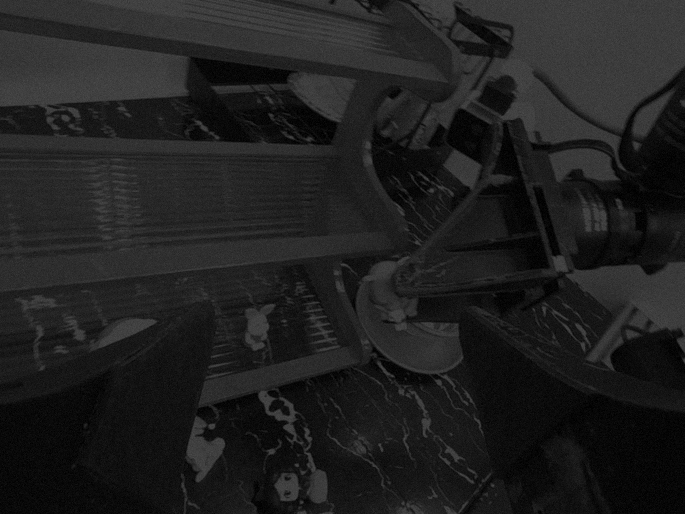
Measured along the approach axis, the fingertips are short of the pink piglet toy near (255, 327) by 12.2 centimeters.
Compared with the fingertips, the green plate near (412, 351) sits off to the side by 8.2 centimeters to the right.
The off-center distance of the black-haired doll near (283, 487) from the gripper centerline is 4.6 centimeters to the left.
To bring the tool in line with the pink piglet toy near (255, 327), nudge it left.
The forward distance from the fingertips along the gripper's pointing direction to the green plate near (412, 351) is 15.5 centimeters.
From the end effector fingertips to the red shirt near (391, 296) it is 8.6 centimeters.
